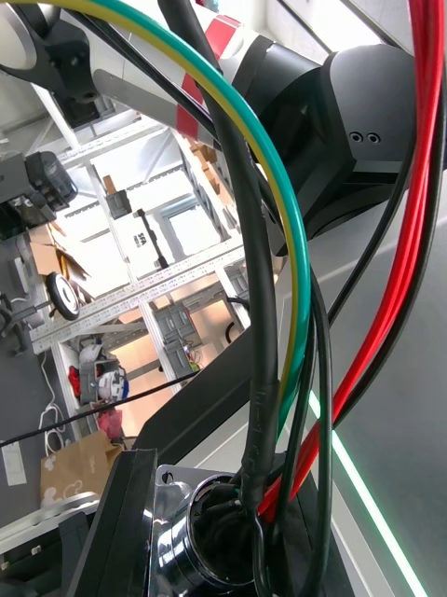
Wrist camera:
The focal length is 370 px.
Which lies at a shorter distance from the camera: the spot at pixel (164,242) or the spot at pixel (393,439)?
the spot at pixel (393,439)
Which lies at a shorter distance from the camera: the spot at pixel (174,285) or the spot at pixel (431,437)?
the spot at pixel (431,437)
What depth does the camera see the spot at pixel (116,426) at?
2.70 m
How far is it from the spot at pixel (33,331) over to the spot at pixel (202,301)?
1.34 m
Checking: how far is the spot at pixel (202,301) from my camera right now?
2.94 m
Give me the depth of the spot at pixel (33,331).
2.82 m
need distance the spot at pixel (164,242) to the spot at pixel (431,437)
3.59 m
